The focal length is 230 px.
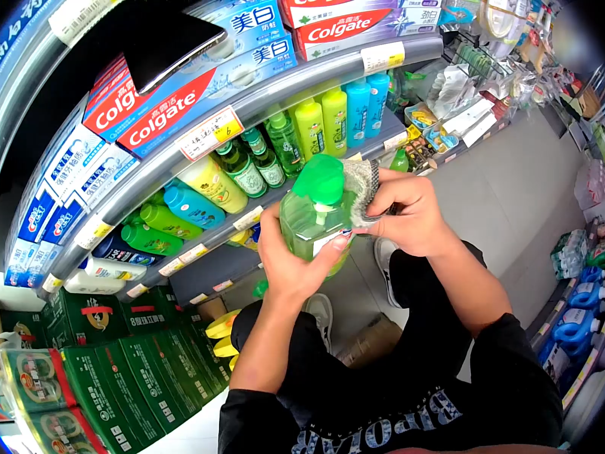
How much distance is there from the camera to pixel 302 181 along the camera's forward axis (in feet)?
0.63

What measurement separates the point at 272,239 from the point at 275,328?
128 millimetres

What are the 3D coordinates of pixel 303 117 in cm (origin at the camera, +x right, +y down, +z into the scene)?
(0.3, -16.9, 33.3)

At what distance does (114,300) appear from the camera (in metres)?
0.49

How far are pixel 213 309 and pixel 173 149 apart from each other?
0.81 metres

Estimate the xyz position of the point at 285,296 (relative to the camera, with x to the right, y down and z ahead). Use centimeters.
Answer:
(-2.1, 8.8, 28.3)

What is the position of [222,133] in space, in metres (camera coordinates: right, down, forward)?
(-0.087, -0.104, 0.231)

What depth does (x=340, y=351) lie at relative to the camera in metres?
0.74

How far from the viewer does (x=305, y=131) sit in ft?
1.17

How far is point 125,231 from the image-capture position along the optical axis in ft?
1.07

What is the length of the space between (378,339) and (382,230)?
20.47 inches

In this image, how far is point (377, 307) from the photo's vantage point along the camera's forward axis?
2.630 ft

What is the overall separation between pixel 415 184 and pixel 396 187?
0.02m

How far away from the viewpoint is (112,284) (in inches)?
15.89

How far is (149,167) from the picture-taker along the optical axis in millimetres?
220

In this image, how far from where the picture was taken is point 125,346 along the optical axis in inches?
15.15

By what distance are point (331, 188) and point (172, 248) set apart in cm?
41.4
